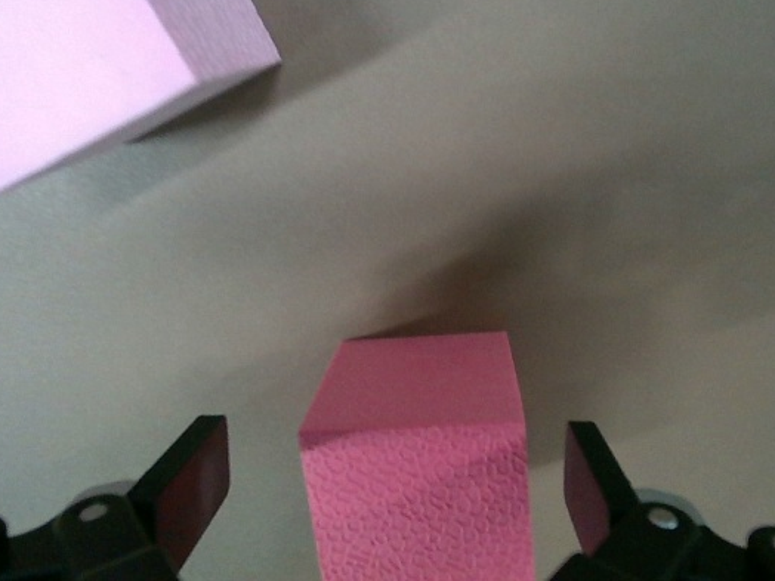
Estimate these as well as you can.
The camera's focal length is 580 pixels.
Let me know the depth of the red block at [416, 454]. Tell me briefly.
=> 5.4 inches.
